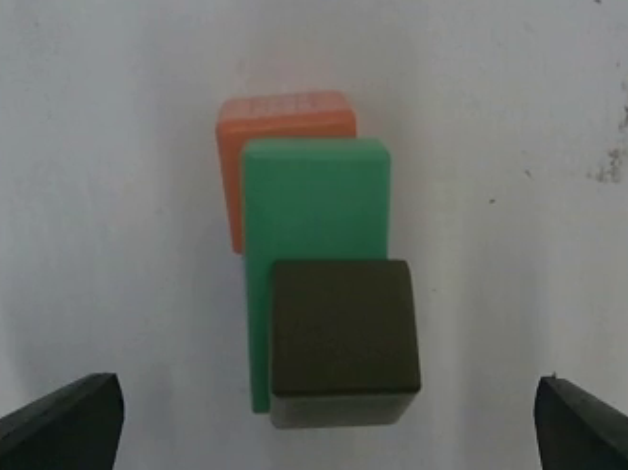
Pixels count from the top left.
**Would the tool's pointing direction hit within 2 cm of the orange block at <322, 113>?**
no

**Please estimate how far the green block at <318, 193> lies ahead of the gripper tips along its pointing axis. Reply in plain English.**
Still 2.9 cm.

**gripper axis vs the green block at <318, 193>: inside 1 cm?**
no

**Is the orange block at <322, 113> beyond where the jaws end up after a 7 cm advance along their pointing direction?**
no

